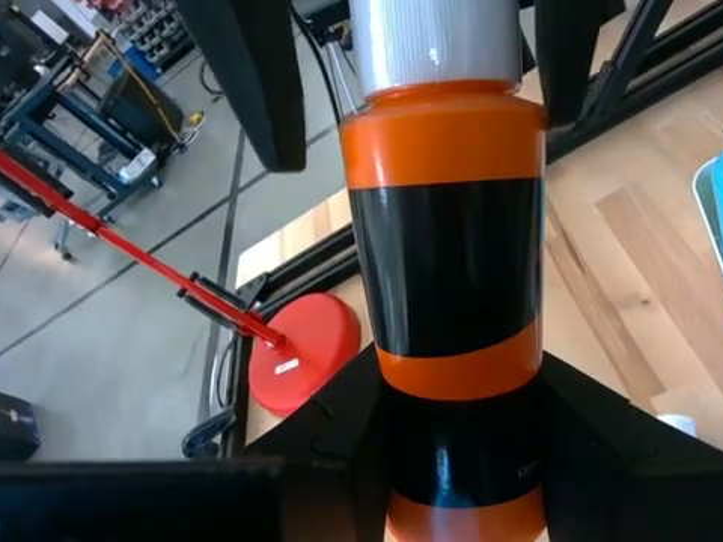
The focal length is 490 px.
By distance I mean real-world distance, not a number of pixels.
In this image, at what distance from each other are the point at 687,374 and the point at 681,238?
0.398ft

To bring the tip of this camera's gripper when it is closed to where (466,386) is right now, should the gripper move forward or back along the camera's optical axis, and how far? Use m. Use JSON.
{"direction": "back", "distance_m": 0.033}

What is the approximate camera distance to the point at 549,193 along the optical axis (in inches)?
19.59

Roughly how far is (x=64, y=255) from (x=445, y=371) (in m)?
4.850

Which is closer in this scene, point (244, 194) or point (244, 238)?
point (244, 238)

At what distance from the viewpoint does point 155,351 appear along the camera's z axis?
256.6 cm

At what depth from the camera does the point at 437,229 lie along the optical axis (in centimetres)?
7.1

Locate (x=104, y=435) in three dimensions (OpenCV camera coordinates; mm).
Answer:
(-1199, 775, 2398)

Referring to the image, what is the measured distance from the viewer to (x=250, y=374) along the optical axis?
1.913 feet

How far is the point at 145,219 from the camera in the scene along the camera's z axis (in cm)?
370.2

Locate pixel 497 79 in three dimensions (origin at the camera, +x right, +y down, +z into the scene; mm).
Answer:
(20, -29, 71)

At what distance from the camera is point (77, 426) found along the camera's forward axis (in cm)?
258.7

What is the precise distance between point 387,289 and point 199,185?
3634 millimetres

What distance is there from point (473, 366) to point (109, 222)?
179.27 inches

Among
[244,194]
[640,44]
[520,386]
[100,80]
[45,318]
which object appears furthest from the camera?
[100,80]

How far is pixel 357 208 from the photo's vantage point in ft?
0.259

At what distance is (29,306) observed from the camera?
402.4cm

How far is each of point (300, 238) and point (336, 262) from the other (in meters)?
0.134

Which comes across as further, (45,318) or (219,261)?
(45,318)

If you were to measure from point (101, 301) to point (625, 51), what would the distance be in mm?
3459

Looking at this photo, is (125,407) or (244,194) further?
(244,194)

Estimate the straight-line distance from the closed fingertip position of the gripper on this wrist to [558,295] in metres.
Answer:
0.352

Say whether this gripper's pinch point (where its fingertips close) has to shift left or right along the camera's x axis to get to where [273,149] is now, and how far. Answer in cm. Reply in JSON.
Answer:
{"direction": "left", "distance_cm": 3.5}

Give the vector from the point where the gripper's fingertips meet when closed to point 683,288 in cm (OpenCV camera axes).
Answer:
(23.2, -0.7, 25.1)

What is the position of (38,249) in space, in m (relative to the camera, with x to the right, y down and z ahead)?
(-2.919, -0.197, 4.713)

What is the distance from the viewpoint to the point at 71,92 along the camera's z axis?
3.801m

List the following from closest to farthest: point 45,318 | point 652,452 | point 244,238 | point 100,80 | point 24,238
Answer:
point 652,452 < point 244,238 < point 45,318 < point 100,80 < point 24,238
